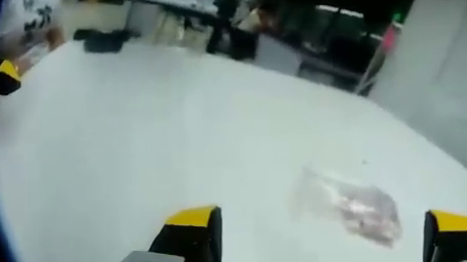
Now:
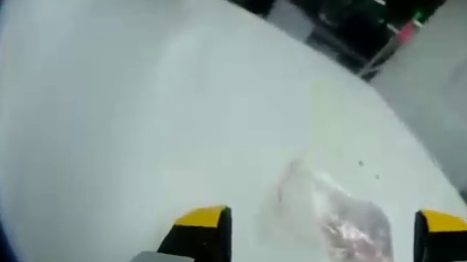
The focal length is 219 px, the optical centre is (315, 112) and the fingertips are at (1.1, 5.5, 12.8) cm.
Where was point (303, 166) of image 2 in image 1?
[312, 169]
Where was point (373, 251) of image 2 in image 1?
[380, 218]
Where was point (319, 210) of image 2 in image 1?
[331, 196]
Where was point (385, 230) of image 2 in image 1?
[390, 203]
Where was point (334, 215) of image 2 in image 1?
[344, 198]
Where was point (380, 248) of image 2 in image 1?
[386, 215]
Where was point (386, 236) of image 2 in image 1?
[392, 207]
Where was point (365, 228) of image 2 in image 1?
[372, 204]
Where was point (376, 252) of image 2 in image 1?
[383, 219]
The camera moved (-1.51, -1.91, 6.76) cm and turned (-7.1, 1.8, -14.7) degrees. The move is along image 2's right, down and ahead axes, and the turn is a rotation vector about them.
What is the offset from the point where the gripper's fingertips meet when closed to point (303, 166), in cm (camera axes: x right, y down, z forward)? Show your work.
In image 1: (312, 169)
Lens distortion: small
Without the rotation = (312, 169) rotated by (7.1, -1.8, 14.7) degrees = (295, 138)
Parallax in y = 138 - 166 = -28 px
Pixels from centre = 138 - 112 = 26 px
Depth = (focal length × move down - pixels from centre × move ahead) / parallax = (219 × (-1.91) - 26 × 6.76) / (-28) = (-418.29 - 175.76) / (-28) = -594.05 / (-28) = 21.2 cm
Right of the camera ≈ -1.2 cm
Down from the camera ≈ 5.4 cm
From the fingertips = (right, down, depth) - fingertips = (-1.2, 5.4, 21.2) - (1.1, 5.5, 12.8) = (-2.3, -0.1, 8.4) cm
Between the fingers? no
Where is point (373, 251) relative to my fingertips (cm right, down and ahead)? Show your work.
In image 1: (380, 218)
Lens distortion: too large to triangulate
Depth by eye ≈ 16.3 cm
Right of the camera ≈ 5.2 cm
Down from the camera ≈ 12.5 cm
From the fingertips = (right, down, depth) - fingertips = (5.2, 12.5, 16.3) - (1.1, 5.5, 12.8) = (4.1, 7.0, 3.5) cm
Between the fingers? no
